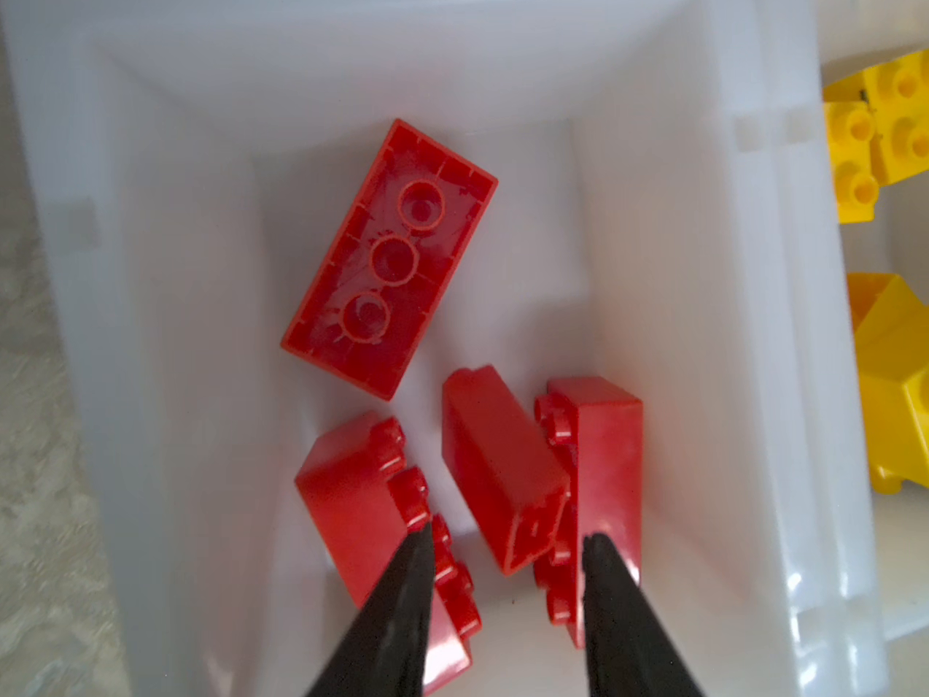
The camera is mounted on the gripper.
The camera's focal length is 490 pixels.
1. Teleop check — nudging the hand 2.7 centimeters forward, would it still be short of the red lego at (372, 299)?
yes
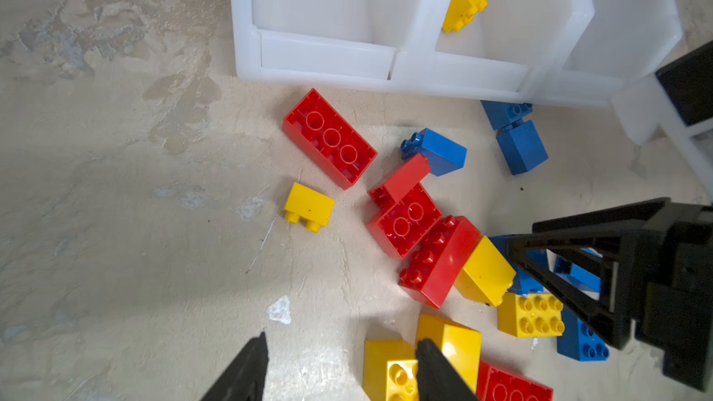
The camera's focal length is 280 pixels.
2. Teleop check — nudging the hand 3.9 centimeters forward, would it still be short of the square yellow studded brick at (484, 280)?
yes
